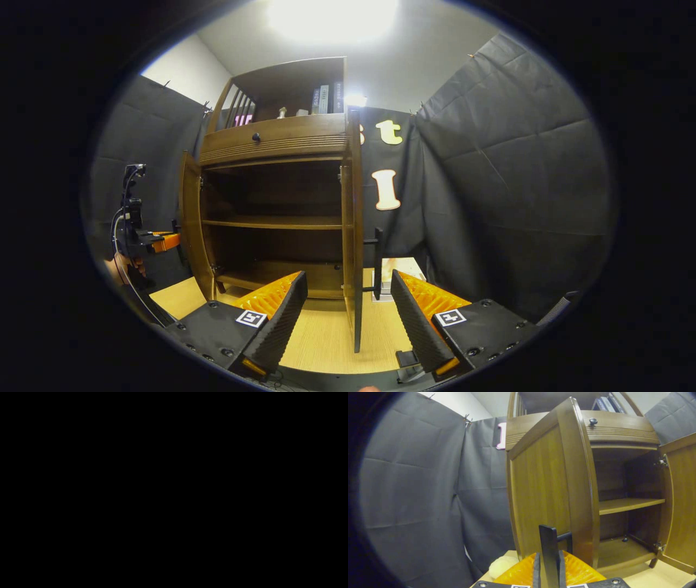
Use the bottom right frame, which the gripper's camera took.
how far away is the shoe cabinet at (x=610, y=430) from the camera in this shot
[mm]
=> Approx. 309 mm
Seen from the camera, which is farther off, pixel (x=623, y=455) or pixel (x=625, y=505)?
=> Pixel (x=623, y=455)
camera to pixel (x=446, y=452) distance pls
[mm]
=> Approx. 904 mm
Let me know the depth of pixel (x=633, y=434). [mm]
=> Approx. 280 mm
